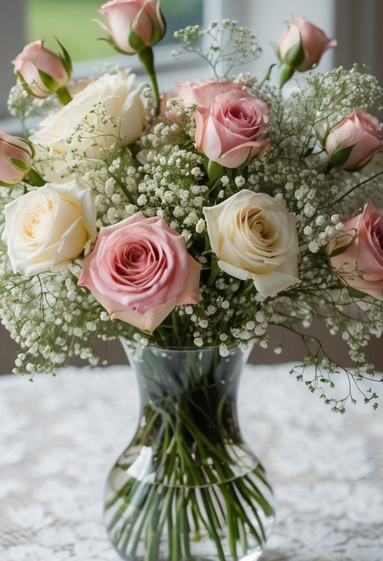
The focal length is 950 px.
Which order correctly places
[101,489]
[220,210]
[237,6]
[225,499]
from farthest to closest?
[237,6], [101,489], [225,499], [220,210]

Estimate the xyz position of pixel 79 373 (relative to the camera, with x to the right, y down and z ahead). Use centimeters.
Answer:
(-18, 15, 149)

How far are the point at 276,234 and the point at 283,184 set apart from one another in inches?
3.6

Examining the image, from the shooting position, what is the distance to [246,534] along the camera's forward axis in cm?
97

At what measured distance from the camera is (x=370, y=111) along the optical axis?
2.19 metres

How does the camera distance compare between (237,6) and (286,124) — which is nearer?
(286,124)

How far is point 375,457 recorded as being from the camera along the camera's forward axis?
1.25 metres

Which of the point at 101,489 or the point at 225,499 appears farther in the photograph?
the point at 101,489

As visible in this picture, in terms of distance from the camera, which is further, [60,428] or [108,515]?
[60,428]

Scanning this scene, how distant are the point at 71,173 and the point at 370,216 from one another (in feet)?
0.90

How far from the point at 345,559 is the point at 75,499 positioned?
328 mm

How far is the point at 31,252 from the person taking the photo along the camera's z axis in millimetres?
789

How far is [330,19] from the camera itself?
7.11 ft

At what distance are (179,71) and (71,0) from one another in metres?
10.4

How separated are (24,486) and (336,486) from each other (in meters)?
0.38

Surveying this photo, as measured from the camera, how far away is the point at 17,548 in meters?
1.05

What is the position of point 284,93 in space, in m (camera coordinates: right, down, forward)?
(0.23, -0.46, 2.29)

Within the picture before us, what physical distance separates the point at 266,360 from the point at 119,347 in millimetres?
423

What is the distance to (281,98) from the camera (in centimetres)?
93

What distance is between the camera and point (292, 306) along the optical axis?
0.95 meters

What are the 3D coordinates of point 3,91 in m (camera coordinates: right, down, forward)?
(-0.37, -0.37, 1.85)

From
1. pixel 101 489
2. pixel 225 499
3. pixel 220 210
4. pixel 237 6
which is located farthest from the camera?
pixel 237 6

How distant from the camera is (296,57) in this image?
0.96 m
